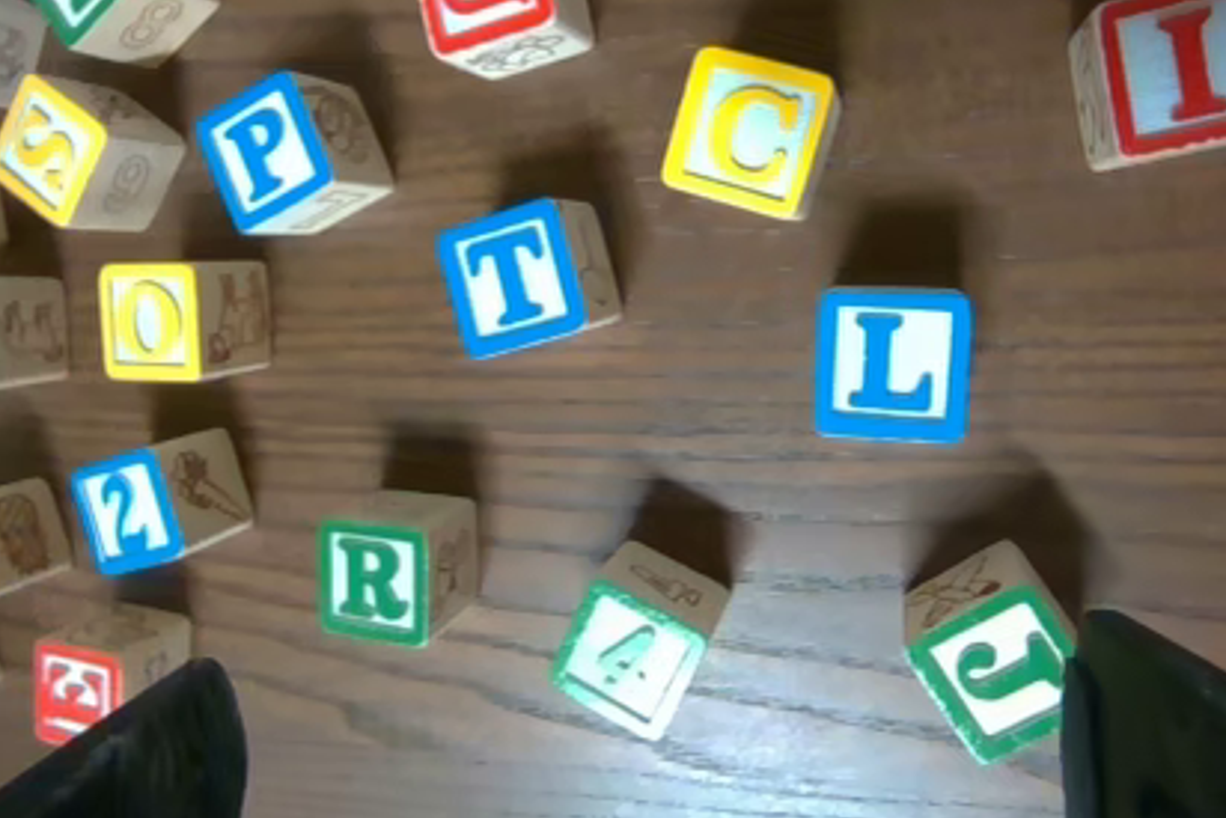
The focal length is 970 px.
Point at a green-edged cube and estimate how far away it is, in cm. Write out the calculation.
Position in the image: (403, 560)
Opposite edges: (320, 561), (477, 575)
Span in the image = sqrt((477 - 320)^2 + (575 - 561)^2) = 158 px
True span ≈ 4.0 cm
Distance from the camera = focal length * true span / span in the image = 970 * 4.0 / 158 = 24.6 cm
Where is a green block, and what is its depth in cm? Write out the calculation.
Position in the image: (989, 655)
Opposite edges: (969, 611), (1039, 739)
Span in the image = sqrt((1039 - 969)^2 + (739 - 611)^2) = 146 px
True span ≈ 3.0 cm
Distance from the camera = focal length * true span / span in the image = 970 * 3.0 / 146 = 19.9 cm
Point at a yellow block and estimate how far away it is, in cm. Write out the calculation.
Position in the image: (760, 102)
Opposite edges: (729, 204), (769, 61)
Span in the image = sqrt((769 - 729)^2 + (204 - 61)^2) = 148 px
True span ≈ 3.0 cm
Distance from the camera = focal length * true span / span in the image = 970 * 3.0 / 148 = 19.7 cm
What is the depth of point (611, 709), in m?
0.223
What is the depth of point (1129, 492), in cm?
21.5
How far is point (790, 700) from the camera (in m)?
0.242
